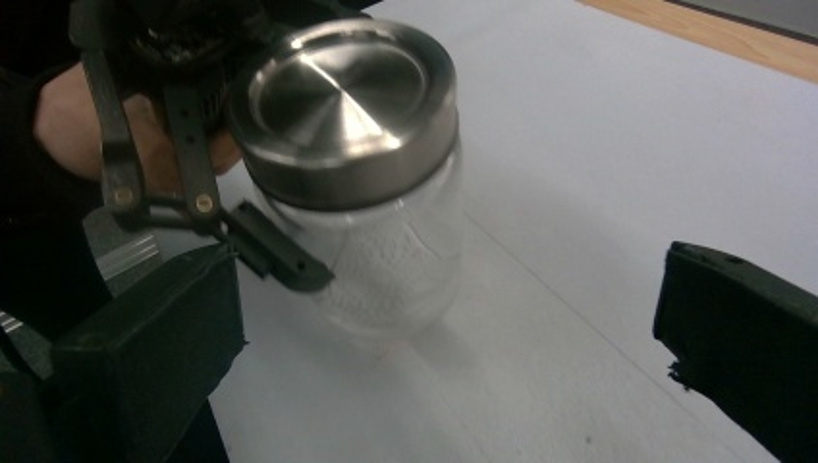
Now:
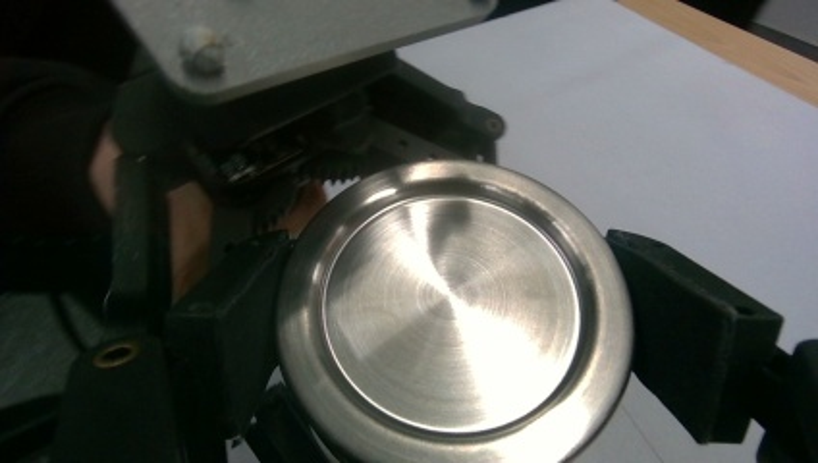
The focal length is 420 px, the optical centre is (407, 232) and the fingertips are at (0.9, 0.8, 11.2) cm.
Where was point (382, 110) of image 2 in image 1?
[278, 16]
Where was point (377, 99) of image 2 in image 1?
[271, 8]
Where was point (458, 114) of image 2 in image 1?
[335, 12]
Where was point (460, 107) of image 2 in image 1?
[335, 7]
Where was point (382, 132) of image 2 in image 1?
[281, 29]
